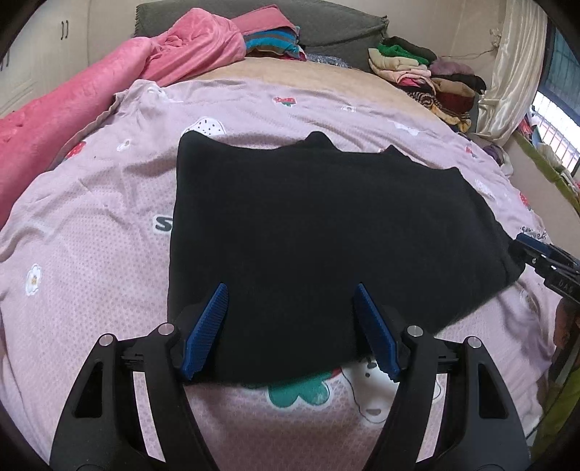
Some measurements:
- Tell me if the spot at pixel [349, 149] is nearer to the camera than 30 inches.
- yes
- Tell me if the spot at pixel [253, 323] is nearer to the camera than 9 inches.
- yes
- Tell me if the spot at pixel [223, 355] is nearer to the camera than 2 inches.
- no
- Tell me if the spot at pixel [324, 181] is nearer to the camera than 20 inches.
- yes
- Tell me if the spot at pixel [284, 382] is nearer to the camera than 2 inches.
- no
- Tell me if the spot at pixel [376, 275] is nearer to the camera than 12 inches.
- yes
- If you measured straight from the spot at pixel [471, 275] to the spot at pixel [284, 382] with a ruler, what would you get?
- 7.8 inches
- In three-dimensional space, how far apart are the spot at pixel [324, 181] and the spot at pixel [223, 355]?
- 6.6 inches
